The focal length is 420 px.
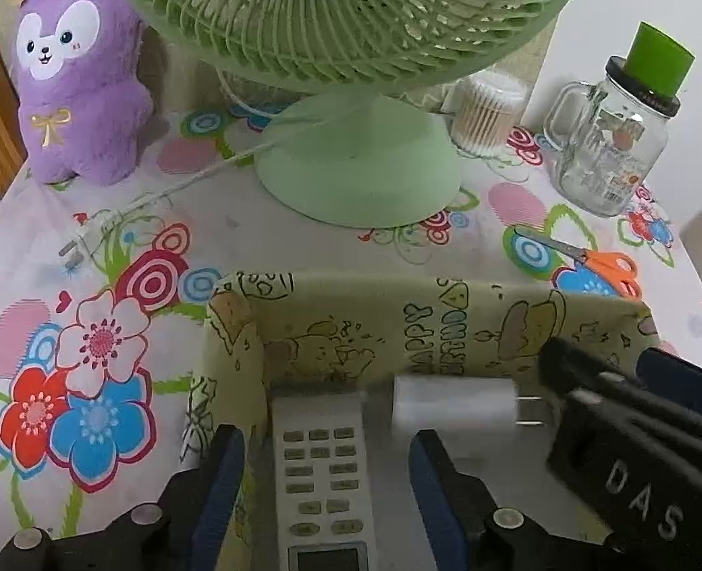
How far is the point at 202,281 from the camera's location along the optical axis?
0.260 meters

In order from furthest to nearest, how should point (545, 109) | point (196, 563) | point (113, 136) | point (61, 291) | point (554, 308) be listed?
point (545, 109) → point (113, 136) → point (61, 291) → point (554, 308) → point (196, 563)

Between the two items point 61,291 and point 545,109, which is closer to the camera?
point 61,291

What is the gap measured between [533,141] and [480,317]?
1.087 feet

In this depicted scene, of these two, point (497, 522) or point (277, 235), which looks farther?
point (277, 235)

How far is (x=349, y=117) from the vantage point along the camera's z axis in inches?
11.57

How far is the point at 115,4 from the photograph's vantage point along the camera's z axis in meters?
0.224

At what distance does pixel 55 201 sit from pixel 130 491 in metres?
0.266

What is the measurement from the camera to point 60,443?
187 mm

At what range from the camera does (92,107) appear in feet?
0.844

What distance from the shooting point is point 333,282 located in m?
0.151

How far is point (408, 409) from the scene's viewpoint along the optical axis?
6.86 inches

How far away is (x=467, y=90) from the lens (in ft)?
1.090

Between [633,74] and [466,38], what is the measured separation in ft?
0.675

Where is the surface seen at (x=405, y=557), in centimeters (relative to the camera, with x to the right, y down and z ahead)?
(2.9, 13.2, 17.1)

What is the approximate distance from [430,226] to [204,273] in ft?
0.548

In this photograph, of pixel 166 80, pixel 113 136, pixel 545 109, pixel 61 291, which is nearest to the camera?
pixel 61 291

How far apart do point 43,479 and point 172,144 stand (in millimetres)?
297

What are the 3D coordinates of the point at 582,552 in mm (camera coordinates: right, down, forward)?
(48, 51, 60)

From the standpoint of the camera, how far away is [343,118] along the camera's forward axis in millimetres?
296

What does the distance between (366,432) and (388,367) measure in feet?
0.135

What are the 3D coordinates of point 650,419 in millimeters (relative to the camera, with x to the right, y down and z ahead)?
(69, 28, 73)

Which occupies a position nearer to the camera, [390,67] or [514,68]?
[390,67]
